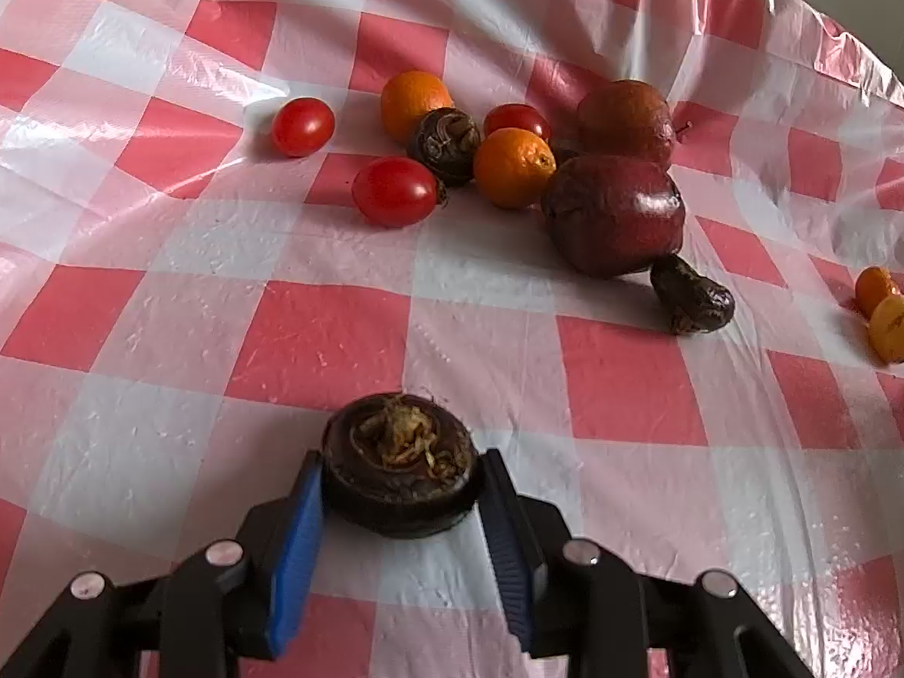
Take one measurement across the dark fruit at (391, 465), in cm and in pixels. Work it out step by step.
Physical size ≈ 3.7 cm
Edges: (323, 465), (476, 465)
Size in pixels = 476 - 323 = 153 px
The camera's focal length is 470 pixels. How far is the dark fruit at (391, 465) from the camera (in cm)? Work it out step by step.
Distance = focal length * physical size / size in pixels = 470 * 3.7 / 153 = 11.4 cm
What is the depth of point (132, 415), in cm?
13.6
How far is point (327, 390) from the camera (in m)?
0.149
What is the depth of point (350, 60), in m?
0.255
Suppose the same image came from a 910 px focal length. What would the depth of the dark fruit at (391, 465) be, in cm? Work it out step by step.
Distance = focal length * physical size / size in pixels = 910 * 3.7 / 153 = 22.0 cm
